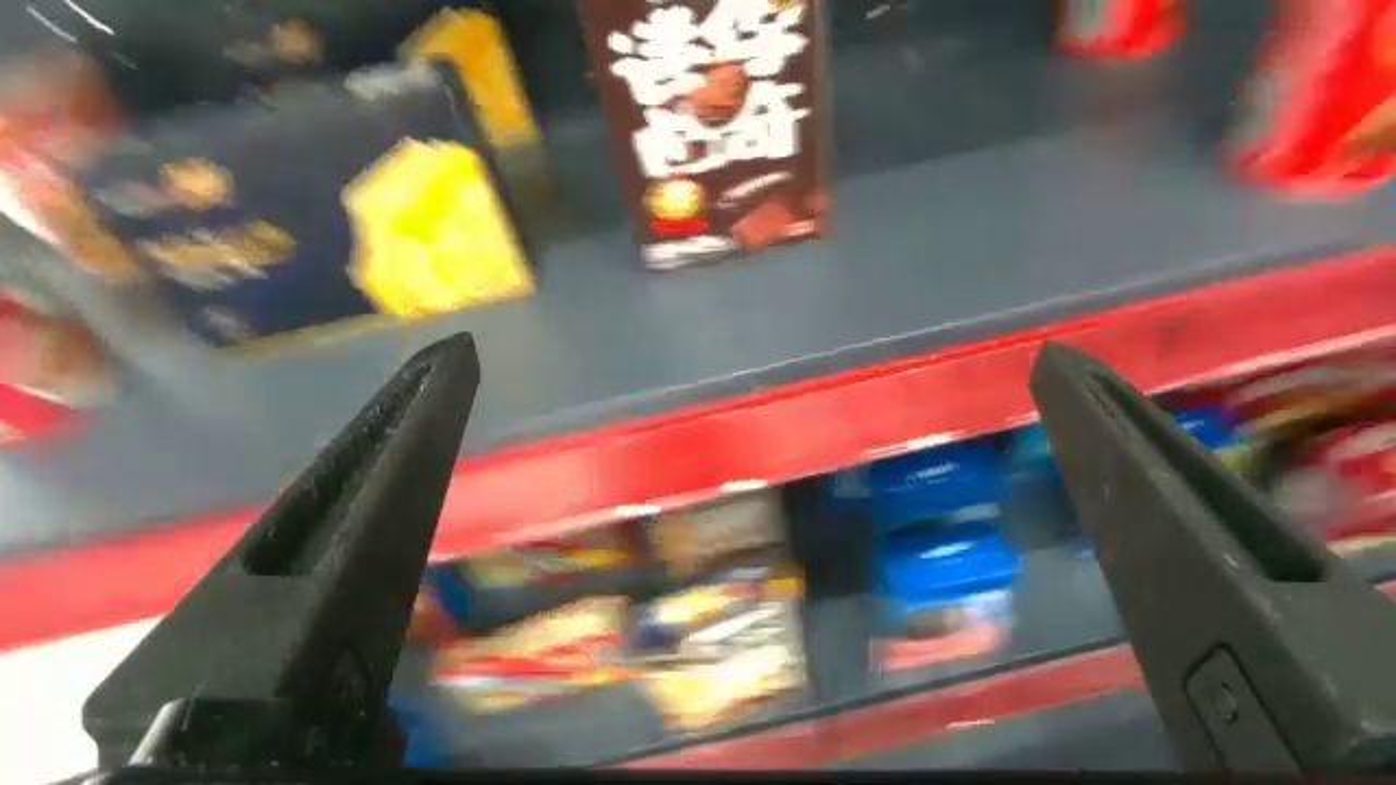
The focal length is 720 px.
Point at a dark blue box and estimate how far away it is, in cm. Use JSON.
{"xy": [306, 230], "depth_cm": 30.5}
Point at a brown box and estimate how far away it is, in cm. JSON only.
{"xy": [709, 121], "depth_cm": 29.2}
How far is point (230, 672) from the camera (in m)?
0.067
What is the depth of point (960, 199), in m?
0.342
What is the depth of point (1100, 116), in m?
0.374
